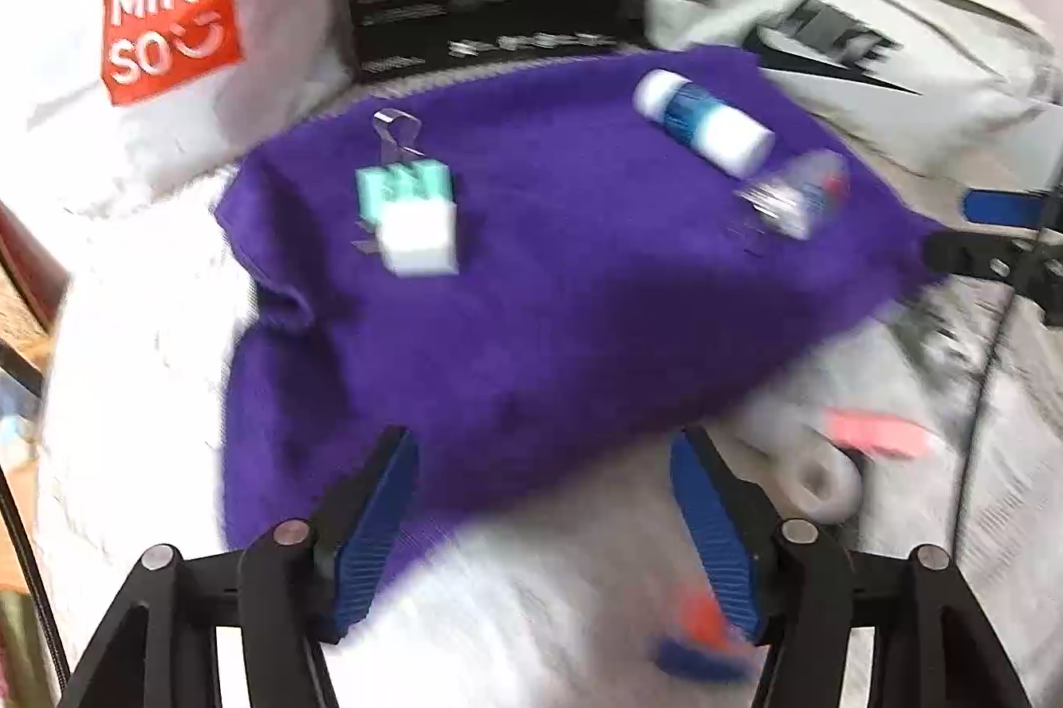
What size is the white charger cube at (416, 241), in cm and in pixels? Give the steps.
Real size ≈ 3.5 cm
Edges: (415, 198), (417, 276)
Apparent size = √((417 − 415)² + (276 − 198)²) = 78 px
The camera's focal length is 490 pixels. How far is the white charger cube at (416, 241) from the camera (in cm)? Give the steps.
Distance = focal length × real size ÷ apparent size = 490 × 3.5 ÷ 78 = 22.0 cm
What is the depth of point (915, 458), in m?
0.178
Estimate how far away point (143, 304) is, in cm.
20.4
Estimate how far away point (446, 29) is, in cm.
30.0
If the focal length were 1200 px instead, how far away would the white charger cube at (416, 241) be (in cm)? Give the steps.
Distance = focal length × real size ÷ apparent size = 1200 × 3.5 ÷ 78 = 53.8 cm
